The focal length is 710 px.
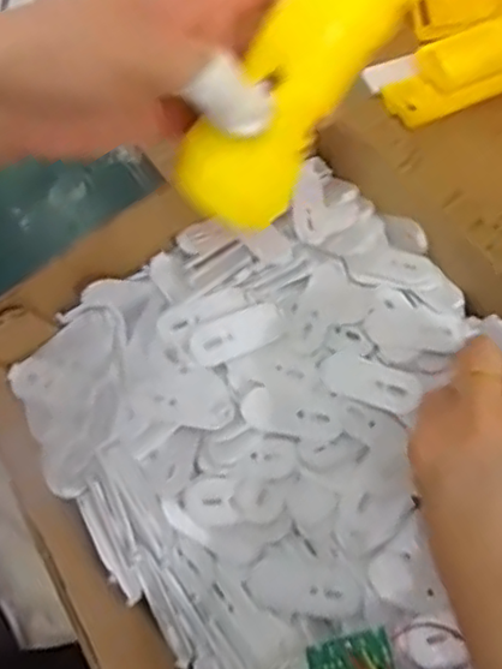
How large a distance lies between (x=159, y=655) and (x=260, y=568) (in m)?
0.054

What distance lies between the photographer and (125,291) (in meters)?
0.387

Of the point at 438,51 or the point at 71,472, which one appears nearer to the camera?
the point at 71,472

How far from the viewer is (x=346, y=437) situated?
36.0 centimetres

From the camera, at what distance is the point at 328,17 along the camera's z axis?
23.5 cm

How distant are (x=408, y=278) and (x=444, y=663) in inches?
6.46

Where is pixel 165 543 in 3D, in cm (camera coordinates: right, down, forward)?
(-3.7, 8.9, 35.8)

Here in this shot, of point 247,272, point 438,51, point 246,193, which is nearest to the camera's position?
point 246,193

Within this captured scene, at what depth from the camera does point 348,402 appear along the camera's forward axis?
366 mm

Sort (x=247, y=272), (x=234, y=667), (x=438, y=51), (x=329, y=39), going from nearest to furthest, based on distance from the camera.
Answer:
1. (x=329, y=39)
2. (x=234, y=667)
3. (x=247, y=272)
4. (x=438, y=51)

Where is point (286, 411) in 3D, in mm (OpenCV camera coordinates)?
(18, 34, 364)

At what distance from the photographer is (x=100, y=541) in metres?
0.363

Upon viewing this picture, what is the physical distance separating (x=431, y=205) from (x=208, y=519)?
217 millimetres

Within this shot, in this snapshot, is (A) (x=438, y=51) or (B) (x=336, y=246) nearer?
(B) (x=336, y=246)

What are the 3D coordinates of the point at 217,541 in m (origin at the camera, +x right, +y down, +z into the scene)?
(-0.013, 0.089, 0.356)

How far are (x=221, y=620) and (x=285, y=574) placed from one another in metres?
0.033

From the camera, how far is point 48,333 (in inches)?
15.17

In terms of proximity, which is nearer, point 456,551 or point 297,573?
point 456,551

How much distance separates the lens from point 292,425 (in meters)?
0.361

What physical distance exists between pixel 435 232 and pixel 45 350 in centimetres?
22.8

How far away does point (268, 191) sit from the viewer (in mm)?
273

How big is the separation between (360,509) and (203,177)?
0.176 meters

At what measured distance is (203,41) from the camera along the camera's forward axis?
0.791ft
